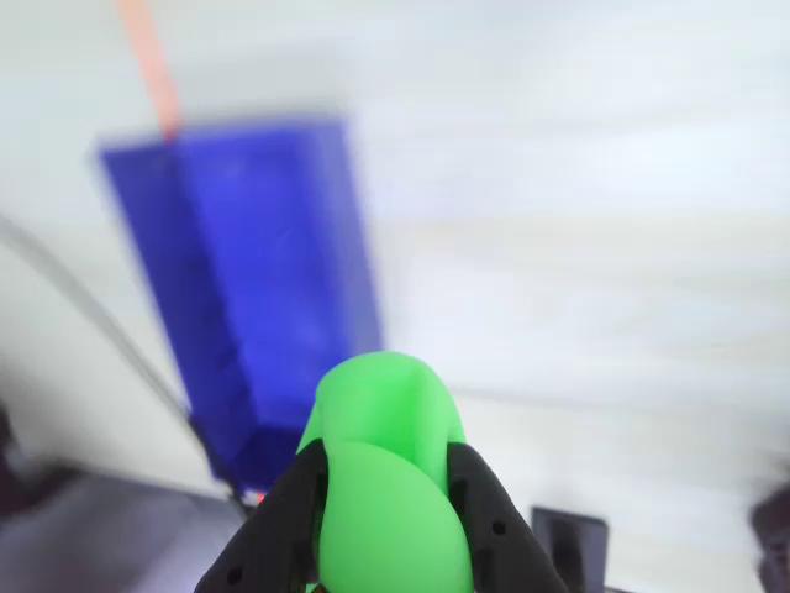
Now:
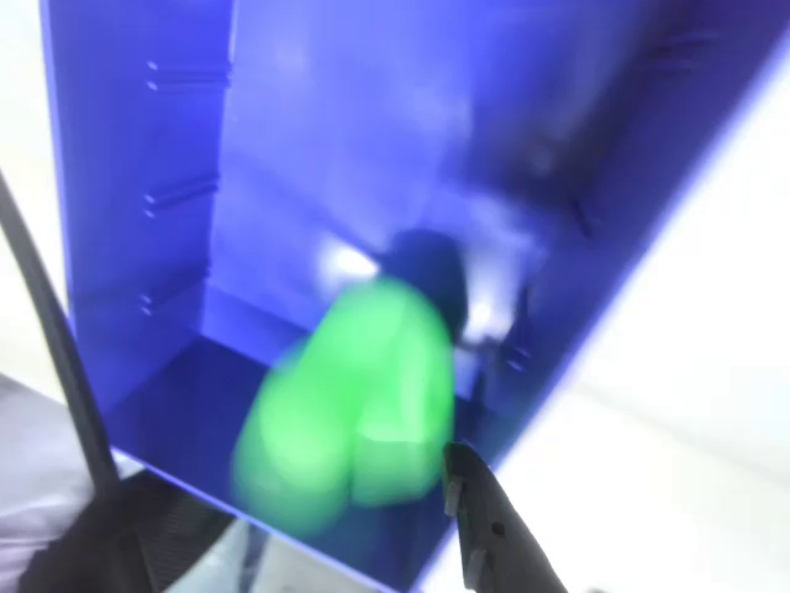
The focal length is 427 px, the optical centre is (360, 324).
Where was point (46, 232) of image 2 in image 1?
[139, 439]
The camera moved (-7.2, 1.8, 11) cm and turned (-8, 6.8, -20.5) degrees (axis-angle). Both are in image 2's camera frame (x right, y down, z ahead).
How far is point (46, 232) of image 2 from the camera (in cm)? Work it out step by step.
Same point in image 1: (139, 439)
Lens distortion: small
Without the rotation = (139, 439) rotated by (8, -6.8, 20.5) degrees = (57, 286)
Disparity in y = 286 − 232 = 54 px
Pixels from centre = 286 − 324 = -38 px
Depth = (focal length × move down − pixels from centre × move ahead) / disparity = (427 × 1.8 − (-38) × 11) / 54 = (768.6 − (-418)) / 54 = 1186.6 / 54 = 22.0 cm
